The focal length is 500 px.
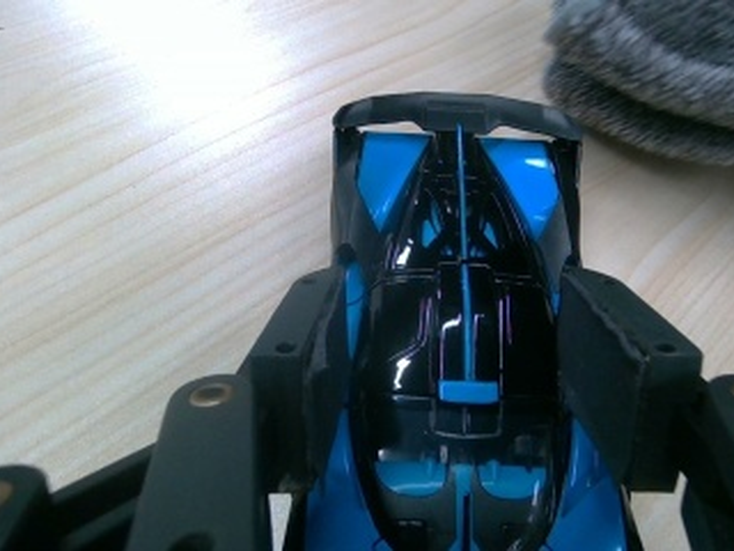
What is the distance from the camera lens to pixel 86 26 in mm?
213

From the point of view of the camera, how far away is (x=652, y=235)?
6.10 inches

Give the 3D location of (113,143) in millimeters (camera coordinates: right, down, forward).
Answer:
(-86, -45, 177)

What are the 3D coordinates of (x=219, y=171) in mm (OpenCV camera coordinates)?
(-49, -35, 170)

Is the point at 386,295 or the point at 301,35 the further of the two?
the point at 301,35

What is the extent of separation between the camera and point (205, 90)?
192 mm

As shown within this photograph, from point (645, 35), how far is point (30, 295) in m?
0.189

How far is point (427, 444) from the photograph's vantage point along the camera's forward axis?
8.4 cm

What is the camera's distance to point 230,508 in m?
0.051

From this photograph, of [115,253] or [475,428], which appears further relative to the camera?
[115,253]

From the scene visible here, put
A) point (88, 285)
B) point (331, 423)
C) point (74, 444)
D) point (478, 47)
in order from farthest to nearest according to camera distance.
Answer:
1. point (478, 47)
2. point (88, 285)
3. point (74, 444)
4. point (331, 423)

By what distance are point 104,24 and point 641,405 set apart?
0.242 m

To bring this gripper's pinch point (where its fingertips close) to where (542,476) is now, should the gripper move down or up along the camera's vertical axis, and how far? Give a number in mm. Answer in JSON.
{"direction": "down", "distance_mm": 26}

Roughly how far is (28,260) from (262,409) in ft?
0.389

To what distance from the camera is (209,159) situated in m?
0.173

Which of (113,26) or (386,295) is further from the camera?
(113,26)

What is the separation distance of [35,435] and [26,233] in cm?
6.4

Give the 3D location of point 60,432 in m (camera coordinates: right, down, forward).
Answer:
(-0.073, 0.038, 0.125)

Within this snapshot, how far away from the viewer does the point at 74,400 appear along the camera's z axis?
0.130 metres

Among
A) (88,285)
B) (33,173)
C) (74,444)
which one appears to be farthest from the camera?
(33,173)

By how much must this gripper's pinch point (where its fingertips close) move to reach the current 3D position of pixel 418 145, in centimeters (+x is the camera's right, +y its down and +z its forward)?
(-0.6, -4.0, 1.1)

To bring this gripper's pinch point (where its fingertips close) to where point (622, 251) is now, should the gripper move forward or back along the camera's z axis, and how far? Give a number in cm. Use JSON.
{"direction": "forward", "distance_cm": 3.9}

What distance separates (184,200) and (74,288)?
0.040 metres

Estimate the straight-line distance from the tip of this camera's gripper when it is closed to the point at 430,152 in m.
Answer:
0.038

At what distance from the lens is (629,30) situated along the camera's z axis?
0.445 feet

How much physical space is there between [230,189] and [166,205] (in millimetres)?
20

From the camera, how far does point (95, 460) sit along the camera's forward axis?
0.122 m
